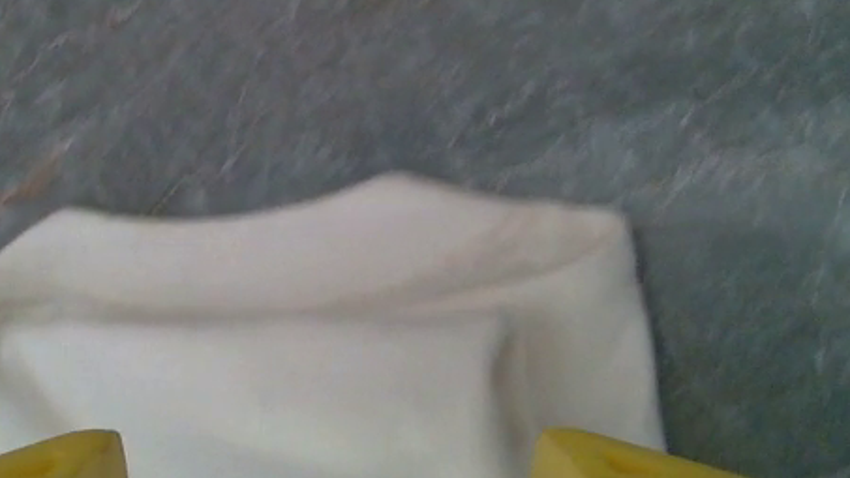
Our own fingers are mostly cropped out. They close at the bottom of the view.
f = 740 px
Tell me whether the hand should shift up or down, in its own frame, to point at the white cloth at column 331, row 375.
down

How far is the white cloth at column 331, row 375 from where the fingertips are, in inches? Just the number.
2.7

